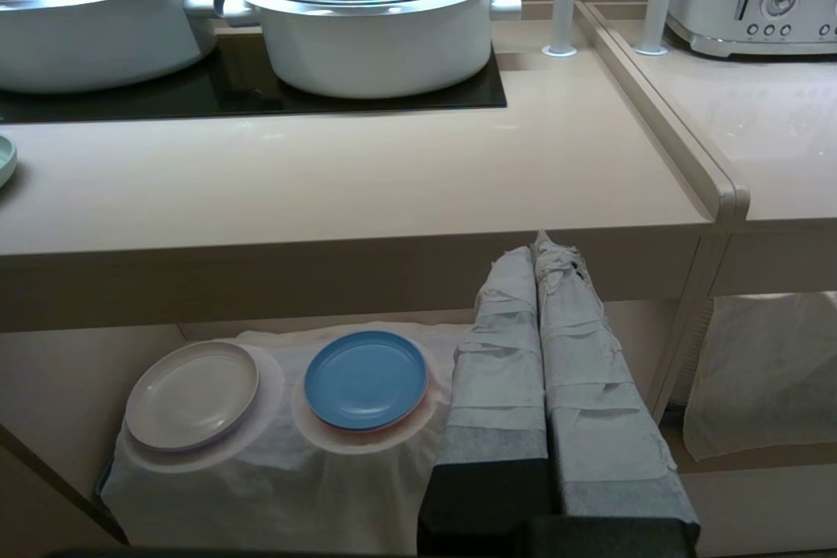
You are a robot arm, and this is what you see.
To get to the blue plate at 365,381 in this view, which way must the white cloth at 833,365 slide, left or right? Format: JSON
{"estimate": "left"}
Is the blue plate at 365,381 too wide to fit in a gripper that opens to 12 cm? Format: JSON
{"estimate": true}
